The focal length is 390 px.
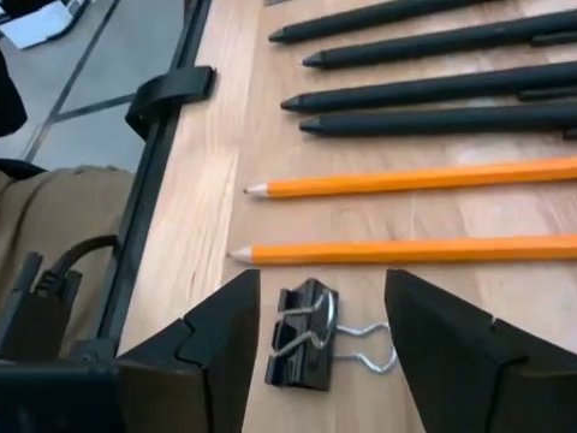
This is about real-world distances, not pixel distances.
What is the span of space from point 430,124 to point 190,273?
0.386ft

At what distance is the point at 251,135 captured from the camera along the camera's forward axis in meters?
0.199

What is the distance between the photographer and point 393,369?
0.121 m

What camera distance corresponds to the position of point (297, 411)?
12.4 centimetres

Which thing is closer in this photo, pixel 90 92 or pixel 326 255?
pixel 326 255

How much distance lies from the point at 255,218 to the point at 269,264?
0.024 metres

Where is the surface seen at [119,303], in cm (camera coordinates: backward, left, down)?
(-17.1, 7.5, 3.9)

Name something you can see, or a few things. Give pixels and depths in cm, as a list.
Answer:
- binder clip (307,334): 12.3 cm

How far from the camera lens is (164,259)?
0.577 feet

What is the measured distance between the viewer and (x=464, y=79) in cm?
16.3

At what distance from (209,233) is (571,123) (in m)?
0.147

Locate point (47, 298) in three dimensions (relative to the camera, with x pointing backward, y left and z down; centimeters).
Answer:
(-14.6, 9.1, 3.1)

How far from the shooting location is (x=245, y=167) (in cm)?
18.9

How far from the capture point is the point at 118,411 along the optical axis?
3.5 cm

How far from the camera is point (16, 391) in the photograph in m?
0.034

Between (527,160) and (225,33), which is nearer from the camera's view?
(527,160)

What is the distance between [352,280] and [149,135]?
0.157 m
